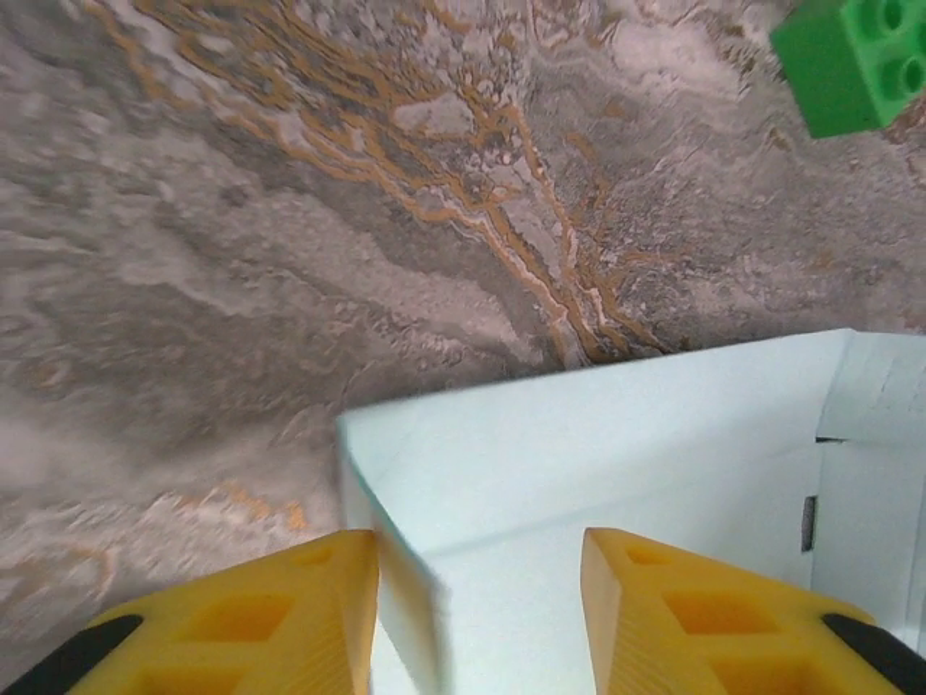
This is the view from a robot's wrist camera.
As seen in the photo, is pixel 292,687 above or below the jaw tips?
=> below
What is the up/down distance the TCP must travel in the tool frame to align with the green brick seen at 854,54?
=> up by 3.0 in
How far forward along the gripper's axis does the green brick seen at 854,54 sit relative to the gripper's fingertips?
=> 3.2 in
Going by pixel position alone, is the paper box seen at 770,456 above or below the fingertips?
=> above
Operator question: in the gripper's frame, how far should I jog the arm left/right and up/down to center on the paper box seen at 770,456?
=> right by 3.5 in, then down by 1.2 in
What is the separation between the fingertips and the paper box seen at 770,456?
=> 4.6 in
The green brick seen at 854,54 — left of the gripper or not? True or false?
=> false
